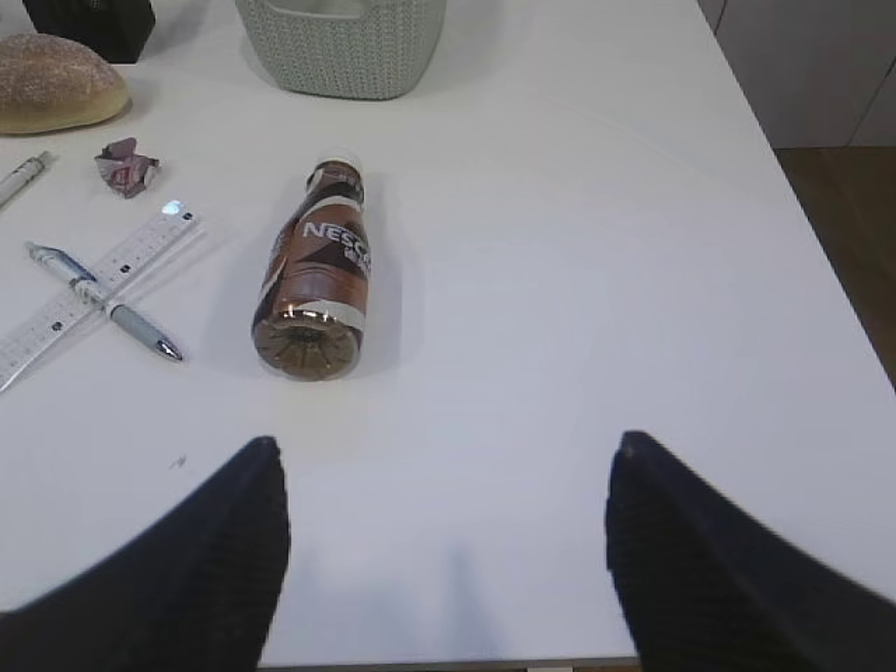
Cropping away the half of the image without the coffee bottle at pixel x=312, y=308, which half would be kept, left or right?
left

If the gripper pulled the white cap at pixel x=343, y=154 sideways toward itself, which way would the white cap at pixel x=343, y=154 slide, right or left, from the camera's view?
right

